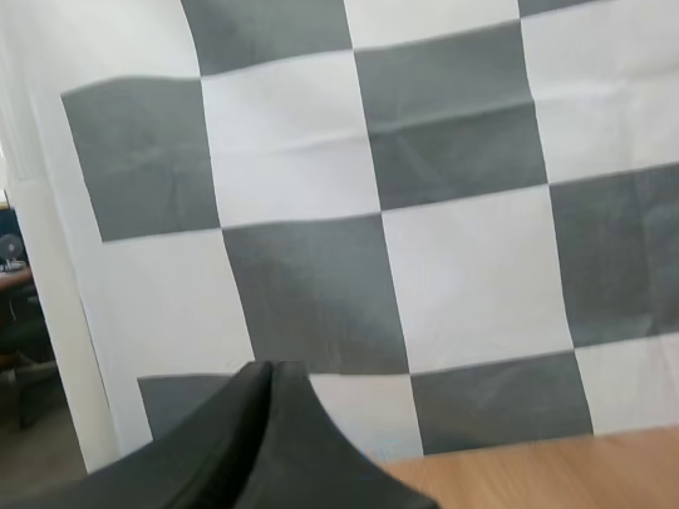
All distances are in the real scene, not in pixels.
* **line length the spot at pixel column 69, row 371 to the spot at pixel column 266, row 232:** 27.1 cm
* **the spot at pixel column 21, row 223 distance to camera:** 49.0 cm
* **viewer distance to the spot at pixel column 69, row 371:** 51.9 cm
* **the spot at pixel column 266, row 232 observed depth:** 47.3 cm
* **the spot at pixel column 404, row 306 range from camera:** 46.8 cm
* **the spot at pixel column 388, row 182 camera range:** 47.0 cm
